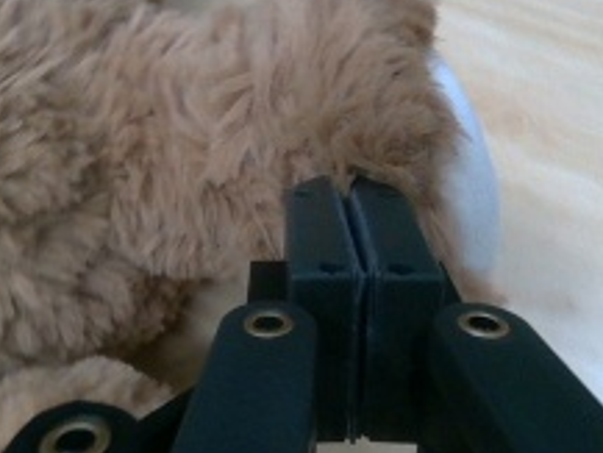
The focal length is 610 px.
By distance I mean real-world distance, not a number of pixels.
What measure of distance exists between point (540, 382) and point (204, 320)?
143 mm

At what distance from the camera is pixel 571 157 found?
229mm

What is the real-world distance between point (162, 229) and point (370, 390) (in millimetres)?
81

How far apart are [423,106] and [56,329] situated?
0.104m

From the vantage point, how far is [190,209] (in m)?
0.144

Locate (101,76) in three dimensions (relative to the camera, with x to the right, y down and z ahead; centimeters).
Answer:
(-5.2, -3.9, 15.5)

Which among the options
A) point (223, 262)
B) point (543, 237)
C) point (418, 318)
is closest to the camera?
point (418, 318)

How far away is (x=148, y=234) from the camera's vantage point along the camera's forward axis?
0.150 meters

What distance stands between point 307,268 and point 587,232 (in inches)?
6.52

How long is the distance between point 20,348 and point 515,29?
22.9 cm

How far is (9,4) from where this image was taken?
0.157 m

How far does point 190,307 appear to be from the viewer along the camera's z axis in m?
0.196

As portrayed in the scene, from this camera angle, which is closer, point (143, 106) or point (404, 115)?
point (404, 115)

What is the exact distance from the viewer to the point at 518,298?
20.4 centimetres

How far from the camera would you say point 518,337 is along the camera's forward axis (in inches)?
2.85

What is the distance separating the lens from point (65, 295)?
151 millimetres

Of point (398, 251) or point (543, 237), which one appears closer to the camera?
point (398, 251)

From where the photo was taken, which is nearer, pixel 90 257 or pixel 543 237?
pixel 90 257

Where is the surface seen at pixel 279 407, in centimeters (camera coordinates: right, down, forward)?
(-0.2, 1.8, 6.0)

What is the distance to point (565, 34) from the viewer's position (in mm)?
259

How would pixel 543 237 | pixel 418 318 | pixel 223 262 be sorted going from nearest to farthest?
pixel 418 318 < pixel 223 262 < pixel 543 237

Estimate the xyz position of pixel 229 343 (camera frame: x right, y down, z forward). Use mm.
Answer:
(-8, 13, 70)

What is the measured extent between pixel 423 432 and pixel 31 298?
0.334 ft
